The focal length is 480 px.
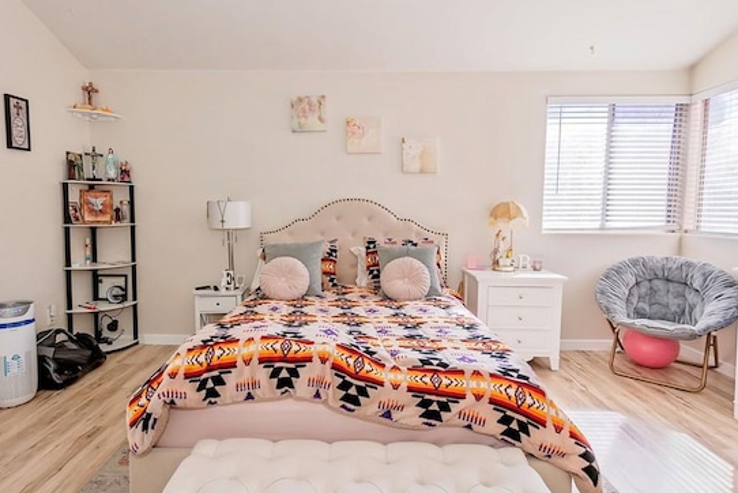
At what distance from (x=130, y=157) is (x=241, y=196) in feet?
3.42

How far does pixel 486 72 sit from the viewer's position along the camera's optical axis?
424cm

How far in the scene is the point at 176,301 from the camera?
14.0 ft

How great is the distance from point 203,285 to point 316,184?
134 cm

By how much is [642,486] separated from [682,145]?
3.22 m

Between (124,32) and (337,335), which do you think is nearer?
(337,335)

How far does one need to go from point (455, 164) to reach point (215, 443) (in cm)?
320

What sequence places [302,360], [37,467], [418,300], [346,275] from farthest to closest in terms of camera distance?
[346,275], [418,300], [37,467], [302,360]

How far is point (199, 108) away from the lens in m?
4.19

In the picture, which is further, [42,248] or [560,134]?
[560,134]

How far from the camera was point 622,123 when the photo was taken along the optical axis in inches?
170

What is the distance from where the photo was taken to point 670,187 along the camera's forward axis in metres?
4.36

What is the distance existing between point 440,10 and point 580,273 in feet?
8.22

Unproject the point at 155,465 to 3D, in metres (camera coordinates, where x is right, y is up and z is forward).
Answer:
(-0.82, -0.84, 1.81)

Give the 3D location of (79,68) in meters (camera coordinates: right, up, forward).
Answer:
(-2.48, 1.52, 4.06)

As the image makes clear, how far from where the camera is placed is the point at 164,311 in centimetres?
429

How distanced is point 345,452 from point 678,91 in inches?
168

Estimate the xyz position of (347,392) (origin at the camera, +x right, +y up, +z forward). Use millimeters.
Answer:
(-83, -563, 1848)

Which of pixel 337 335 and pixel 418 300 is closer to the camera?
pixel 337 335

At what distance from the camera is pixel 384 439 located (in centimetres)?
188

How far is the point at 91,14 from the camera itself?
349cm

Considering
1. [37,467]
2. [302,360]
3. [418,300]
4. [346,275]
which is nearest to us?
[302,360]

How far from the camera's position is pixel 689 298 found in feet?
12.6
